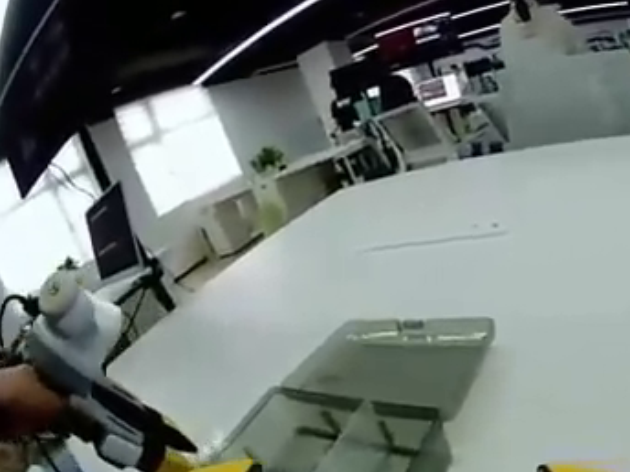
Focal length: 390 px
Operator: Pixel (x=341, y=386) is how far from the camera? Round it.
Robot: about 0.32 meters
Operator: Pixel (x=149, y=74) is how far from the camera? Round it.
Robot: about 4.54 meters
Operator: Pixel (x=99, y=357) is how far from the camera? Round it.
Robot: about 0.25 meters
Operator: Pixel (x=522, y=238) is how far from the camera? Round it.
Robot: about 0.48 meters
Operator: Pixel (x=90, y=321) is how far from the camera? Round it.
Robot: about 0.25 meters
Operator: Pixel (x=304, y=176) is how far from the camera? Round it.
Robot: about 4.71 meters
